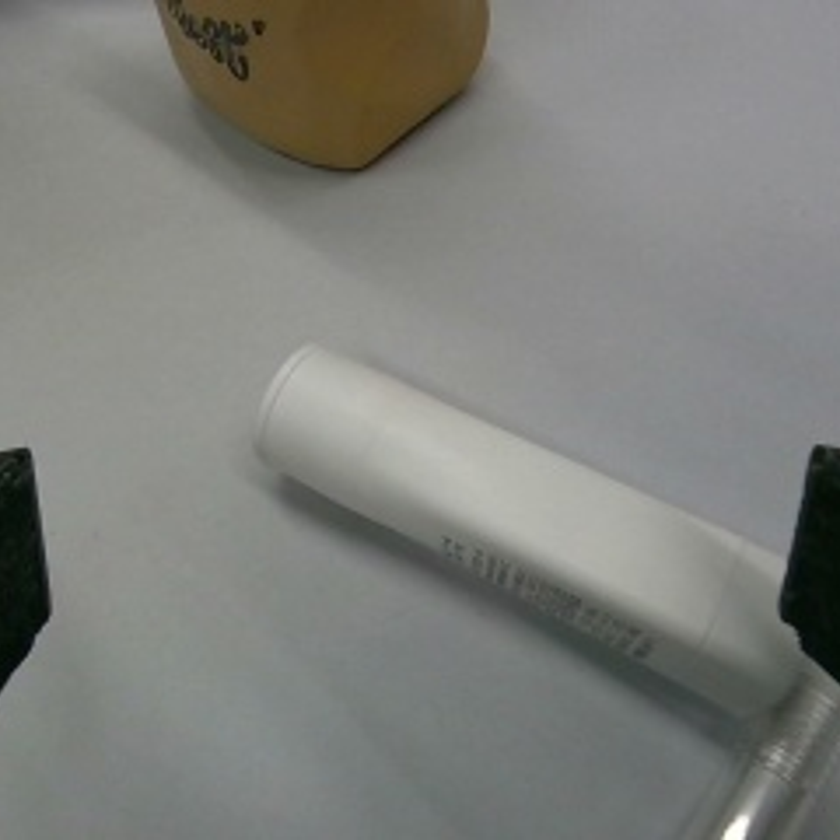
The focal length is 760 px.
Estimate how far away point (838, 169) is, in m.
0.167
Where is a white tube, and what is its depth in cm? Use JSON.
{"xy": [649, 579], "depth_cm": 10.6}
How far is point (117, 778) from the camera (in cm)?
12.1
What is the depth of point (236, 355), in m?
0.163
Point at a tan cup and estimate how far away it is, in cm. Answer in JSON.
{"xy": [323, 75], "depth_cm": 16.2}
